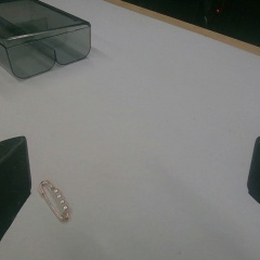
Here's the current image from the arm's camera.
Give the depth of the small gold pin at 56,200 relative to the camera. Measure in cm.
17.1 centimeters
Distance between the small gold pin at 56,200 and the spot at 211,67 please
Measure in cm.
29.5 centimeters
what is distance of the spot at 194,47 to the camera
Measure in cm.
41.2 centimeters
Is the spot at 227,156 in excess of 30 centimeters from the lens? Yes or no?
No
